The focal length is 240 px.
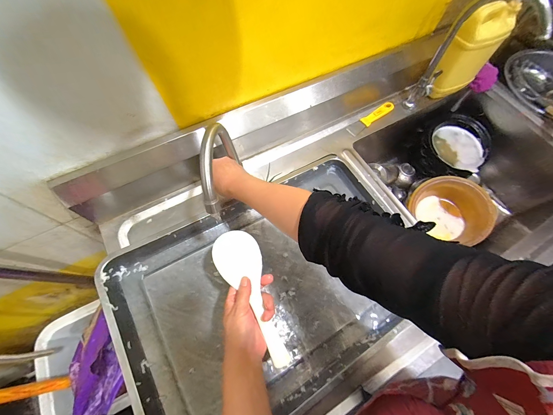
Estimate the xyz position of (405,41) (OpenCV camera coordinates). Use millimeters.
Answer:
(331, -428, 629)

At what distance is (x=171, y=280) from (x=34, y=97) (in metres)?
0.353

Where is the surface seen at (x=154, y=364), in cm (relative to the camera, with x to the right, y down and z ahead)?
(-21.5, 27.6, 43.0)

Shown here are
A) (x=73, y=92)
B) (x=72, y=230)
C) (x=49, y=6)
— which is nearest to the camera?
(x=49, y=6)

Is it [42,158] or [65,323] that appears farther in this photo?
[65,323]

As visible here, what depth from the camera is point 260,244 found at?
0.553 metres

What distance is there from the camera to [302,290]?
514 millimetres

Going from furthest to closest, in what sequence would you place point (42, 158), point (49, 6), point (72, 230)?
point (72, 230), point (42, 158), point (49, 6)

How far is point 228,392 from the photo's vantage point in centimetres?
31.2

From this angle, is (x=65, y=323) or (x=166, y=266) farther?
(x=65, y=323)

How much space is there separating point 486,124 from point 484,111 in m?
0.044

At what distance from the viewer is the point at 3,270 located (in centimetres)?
48.6

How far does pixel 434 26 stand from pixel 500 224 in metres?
0.701

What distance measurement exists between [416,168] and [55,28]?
972mm

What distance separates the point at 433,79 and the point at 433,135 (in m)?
0.211

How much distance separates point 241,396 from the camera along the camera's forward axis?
0.309m

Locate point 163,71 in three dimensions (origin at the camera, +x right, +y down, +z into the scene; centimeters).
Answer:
(-17.8, -21.5, 38.5)

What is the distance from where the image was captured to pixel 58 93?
0.336m

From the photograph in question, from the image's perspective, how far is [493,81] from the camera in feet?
2.543

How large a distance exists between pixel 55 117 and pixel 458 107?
3.494 feet

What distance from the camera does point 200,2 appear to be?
1.115 ft

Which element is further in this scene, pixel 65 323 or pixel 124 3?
pixel 65 323

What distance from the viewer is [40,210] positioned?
476mm
